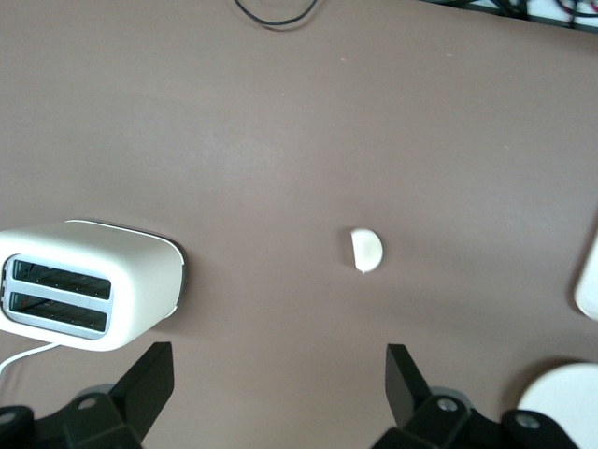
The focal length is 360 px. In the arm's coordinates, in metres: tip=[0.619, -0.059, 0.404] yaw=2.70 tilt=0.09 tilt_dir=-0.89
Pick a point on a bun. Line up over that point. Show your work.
Bun: pixel (366, 251)
Going straight down, the gripper lands at: (316, 254)
Error right in the image ~ 0.077 m
Error up in the image ~ 0.008 m
Image right, in the arm's axes = (cos(yaw), sin(yaw)) = (cos(2.70), sin(2.70)) = (-0.904, 0.427)
Image up, in the arm's axes = (-sin(yaw), cos(yaw)) = (-0.427, -0.904)
Move = error right * image right + error up * image up = 0.077 * (-0.904, 0.427) + 0.008 * (-0.427, -0.904) = (-0.073, 0.026) m
Goal = tip + move = (0.619, -0.059) + (-0.073, 0.026) = (0.546, -0.033) m
Distance to move = sqrt((-0.073)**2 + 0.026**2) = 0.077 m
Lined up before moving (within 0.02 m)? 0.077 >= 0.02, so no
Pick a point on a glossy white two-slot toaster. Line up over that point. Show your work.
Glossy white two-slot toaster: pixel (89, 297)
Going straight down, the gripper lands at: (316, 254)
Error right in the image ~ -0.279 m
Error up in the image ~ -0.035 m
Image right, in the arm's axes = (cos(yaw), sin(yaw)) = (cos(2.70), sin(2.70)) = (-0.904, 0.427)
Image up, in the arm's axes = (-sin(yaw), cos(yaw)) = (-0.427, -0.904)
Move = error right * image right + error up * image up = -0.279 * (-0.904, 0.427) + (-0.035) * (-0.427, -0.904) = (0.267, -0.087) m
Goal = tip + move = (0.619, -0.059) + (0.267, -0.087) = (0.886, -0.146) m
Distance to move = sqrt(0.267**2 + (-0.087)**2) = 0.281 m
Lined up before moving (within 0.02 m)? 0.281 >= 0.02, so no
